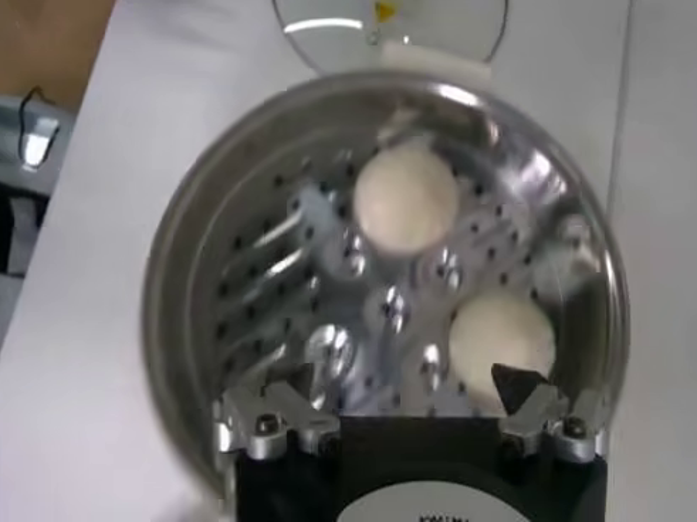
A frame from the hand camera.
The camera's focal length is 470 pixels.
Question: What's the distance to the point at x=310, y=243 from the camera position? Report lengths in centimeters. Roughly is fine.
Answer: about 35cm

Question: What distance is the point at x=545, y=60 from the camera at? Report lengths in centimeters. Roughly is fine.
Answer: about 56cm

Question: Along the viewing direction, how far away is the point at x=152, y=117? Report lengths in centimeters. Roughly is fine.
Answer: about 51cm

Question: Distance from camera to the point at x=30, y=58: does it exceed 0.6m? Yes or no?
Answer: yes

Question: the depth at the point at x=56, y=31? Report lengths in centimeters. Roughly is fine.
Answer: about 120cm

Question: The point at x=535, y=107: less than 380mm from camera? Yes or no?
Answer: no

